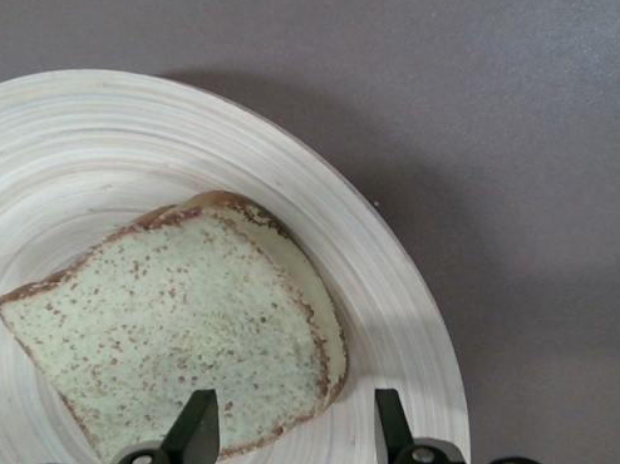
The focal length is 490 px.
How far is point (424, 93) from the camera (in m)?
0.196
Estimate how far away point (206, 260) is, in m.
0.186
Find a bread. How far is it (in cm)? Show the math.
Position in the image: (200, 296)
Opposite edges: (121, 228), (247, 449)
Span in pixels = sqrt((247 - 121)**2 + (449 - 228)**2) = 254 px
Actual span ~ 10.6 cm
Distance from the camera = focal length * actual span / span in pixels = 490 * 10.6 / 254 = 20.4 cm
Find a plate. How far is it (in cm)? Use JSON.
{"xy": [40, 162], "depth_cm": 20.4}
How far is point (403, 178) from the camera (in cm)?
20.5
